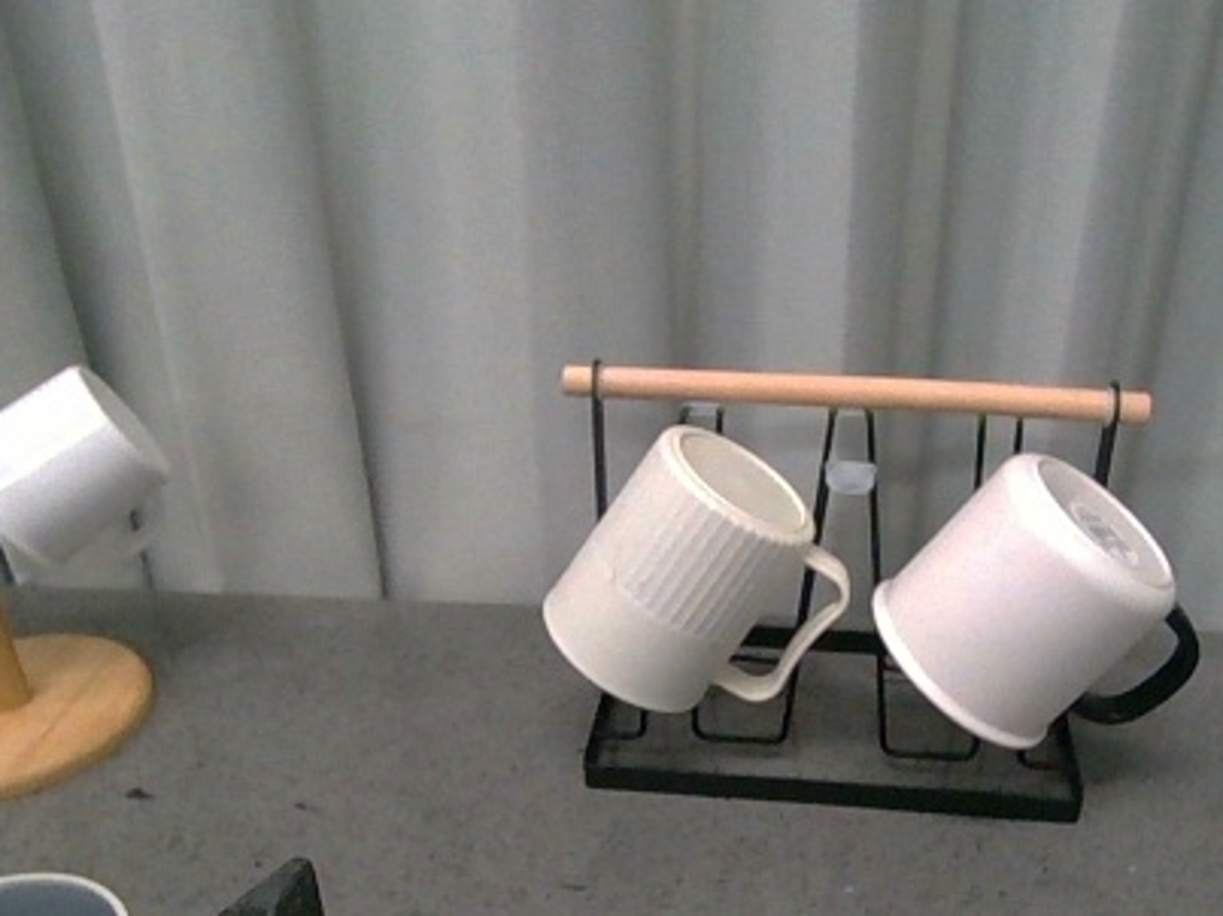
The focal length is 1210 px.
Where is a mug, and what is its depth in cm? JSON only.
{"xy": [705, 532], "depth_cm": 47.0}
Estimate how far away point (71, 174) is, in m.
0.603
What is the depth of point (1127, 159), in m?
0.570
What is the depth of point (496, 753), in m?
0.578
